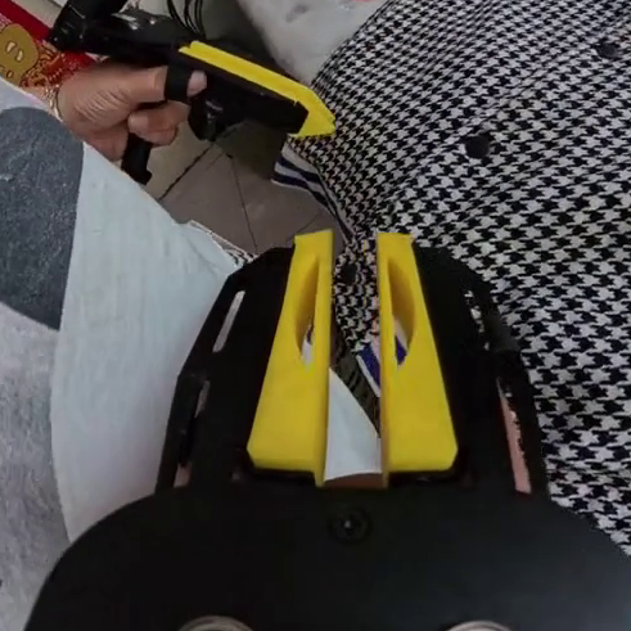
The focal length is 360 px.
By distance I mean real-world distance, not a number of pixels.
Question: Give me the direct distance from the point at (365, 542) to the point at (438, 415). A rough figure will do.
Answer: 30 mm

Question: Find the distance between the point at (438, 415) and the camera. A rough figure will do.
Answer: 69 mm

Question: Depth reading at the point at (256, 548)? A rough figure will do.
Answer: 49 mm

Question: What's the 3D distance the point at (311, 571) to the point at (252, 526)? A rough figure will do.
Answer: 11 mm

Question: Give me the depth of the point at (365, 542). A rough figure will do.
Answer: 49 mm

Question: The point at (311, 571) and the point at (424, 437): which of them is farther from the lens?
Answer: The point at (424, 437)

